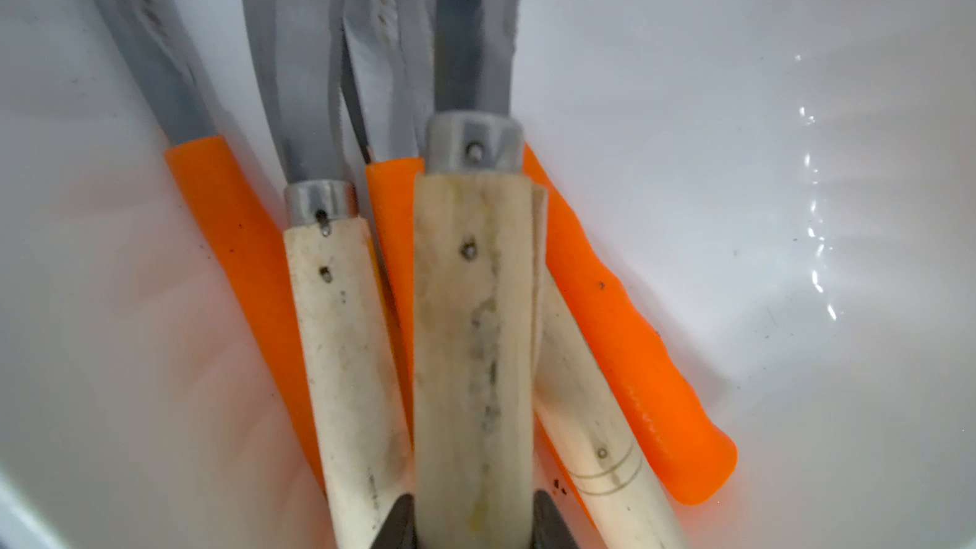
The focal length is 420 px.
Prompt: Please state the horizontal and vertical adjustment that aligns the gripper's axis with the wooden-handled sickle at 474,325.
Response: Left: 1 mm, up: 53 mm.

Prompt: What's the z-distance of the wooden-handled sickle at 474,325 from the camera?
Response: 63 mm.

